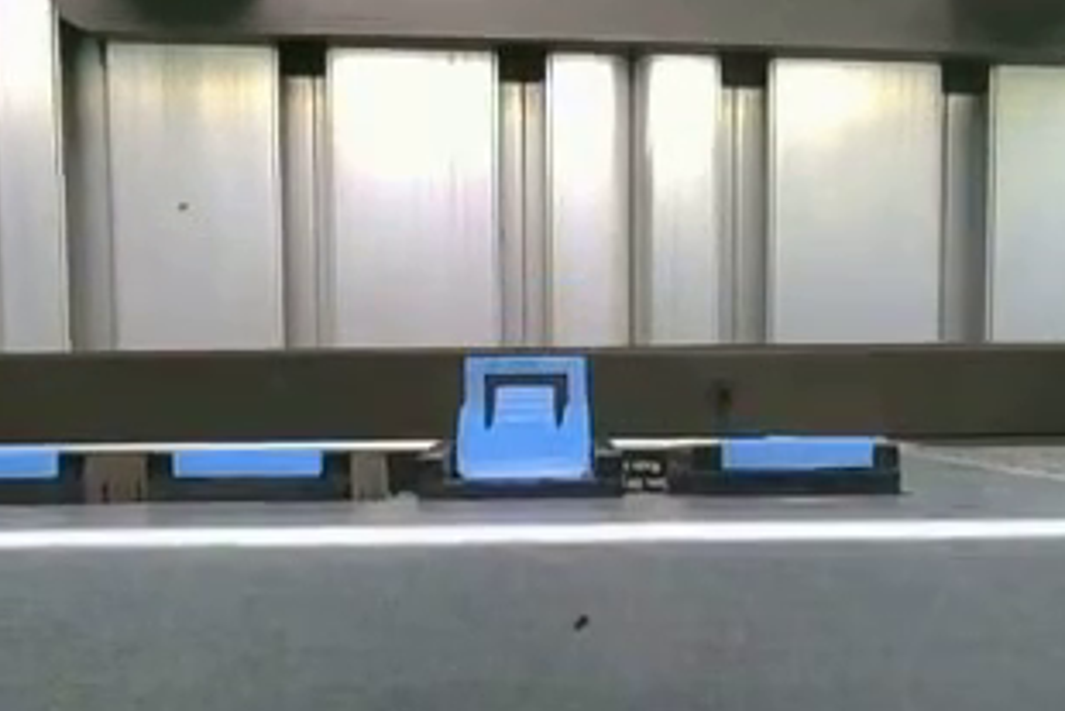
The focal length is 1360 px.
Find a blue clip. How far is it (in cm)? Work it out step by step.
Position in the image: (530, 424)
Edges: (458, 419), (589, 419)
Apparent size = 589 - 458 = 131 px
Real size ≈ 1.1 cm
Depth = focal length · real size / apparent size = 1360 · 1.1 / 131 = 11.4 cm
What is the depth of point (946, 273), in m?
0.25
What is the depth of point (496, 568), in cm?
8.0
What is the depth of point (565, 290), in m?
0.25
